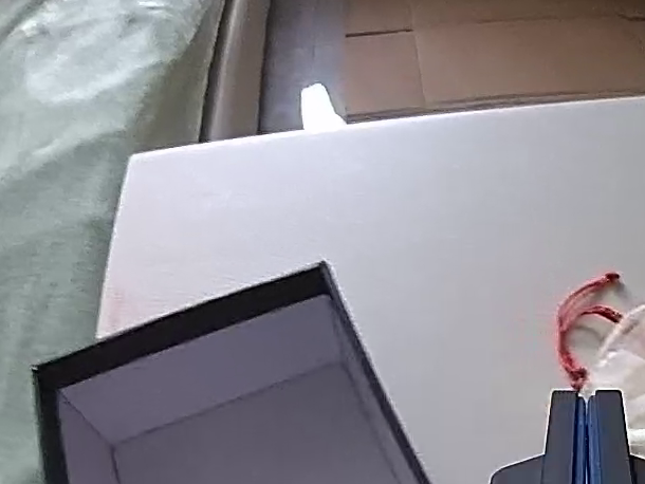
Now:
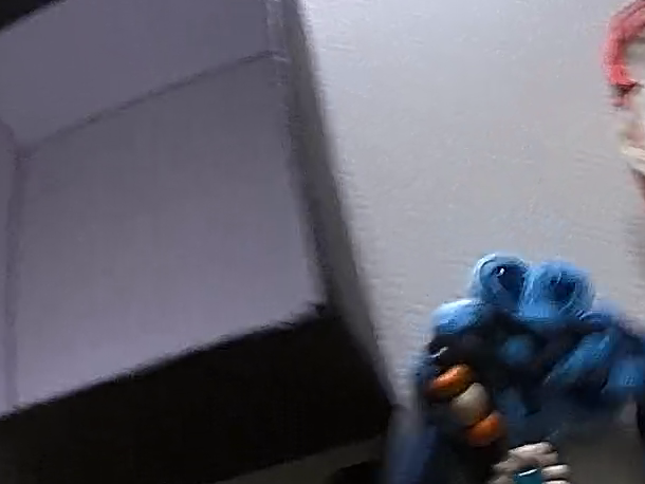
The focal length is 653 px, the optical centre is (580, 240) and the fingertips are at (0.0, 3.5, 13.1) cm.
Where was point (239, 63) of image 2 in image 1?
[306, 375]
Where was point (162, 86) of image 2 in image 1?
[234, 396]
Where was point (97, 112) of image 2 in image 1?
[178, 416]
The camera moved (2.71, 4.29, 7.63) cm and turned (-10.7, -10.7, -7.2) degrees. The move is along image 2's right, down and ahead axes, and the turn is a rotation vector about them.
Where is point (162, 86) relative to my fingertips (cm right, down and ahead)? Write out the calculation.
In image 1: (234, 396)
Lens distortion: too large to triangulate
Depth by eye ~ 14.6 cm
Right of the camera ~ -11.3 cm
Down from the camera ~ -4.2 cm
From the fingertips = (right, down, depth) - fingertips = (-11.3, -4.2, 14.6) - (0.0, 3.5, 13.1) = (-11.3, -7.7, 1.5) cm
Would the fingertips close on that exact spot? no
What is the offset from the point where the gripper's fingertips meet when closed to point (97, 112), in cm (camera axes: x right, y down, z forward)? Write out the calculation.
In image 1: (178, 416)
Lens distortion: too large to triangulate
Depth by eye ~ 14.2 cm
Right of the camera ~ -13.4 cm
Down from the camera ~ -3.6 cm
From the fingertips = (right, down, depth) - fingertips = (-13.4, -3.6, 14.2) - (0.0, 3.5, 13.1) = (-13.4, -7.1, 1.1) cm
Would the fingertips close on that exact spot? no
